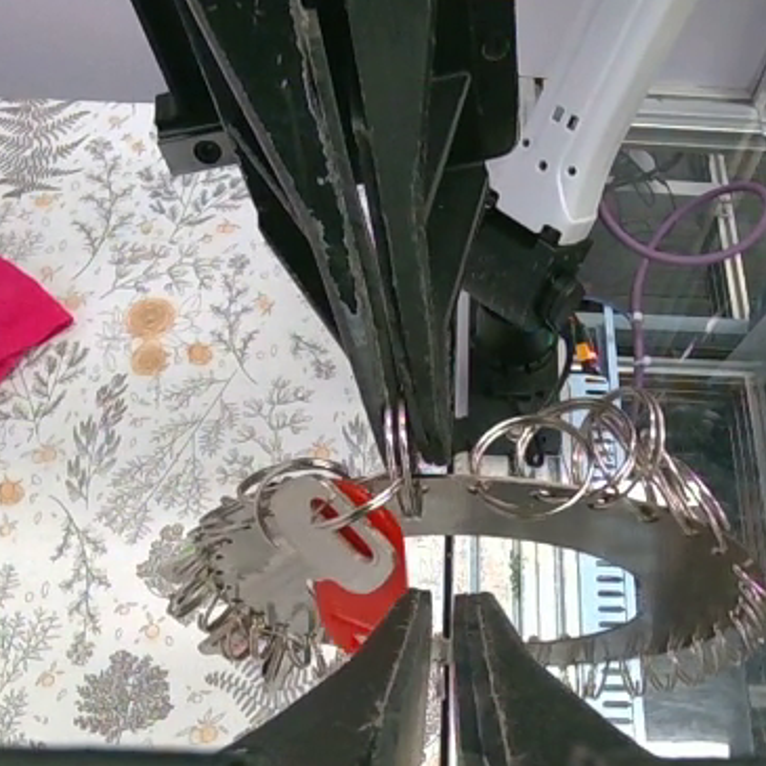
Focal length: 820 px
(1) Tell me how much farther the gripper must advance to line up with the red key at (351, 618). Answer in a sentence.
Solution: Ignoring sideways offset, the red key at (351, 618) is ahead of the fingertips along the approach axis by 0.2 inches.
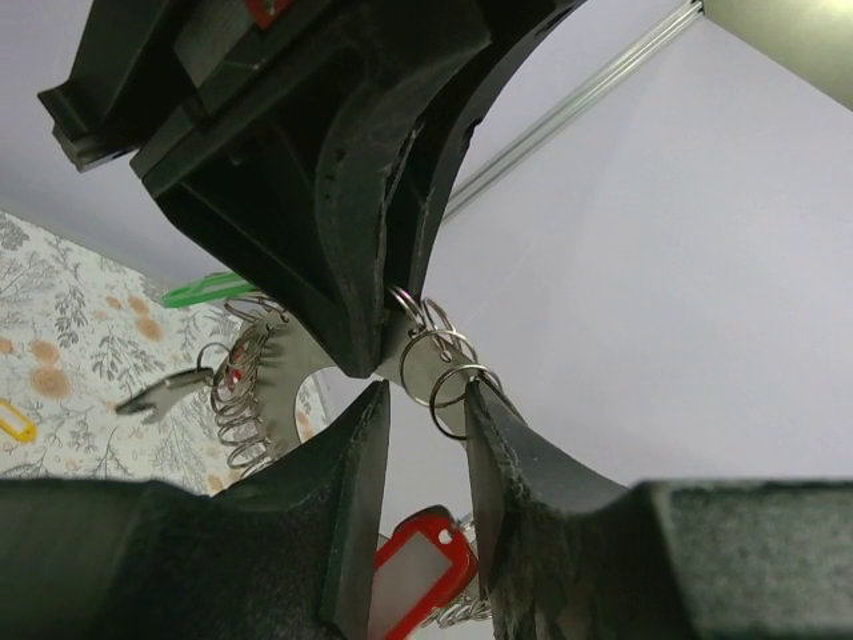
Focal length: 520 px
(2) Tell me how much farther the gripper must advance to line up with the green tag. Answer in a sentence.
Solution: Ignoring sideways offset, the green tag is ahead of the fingertips along the approach axis by 1.4 inches.
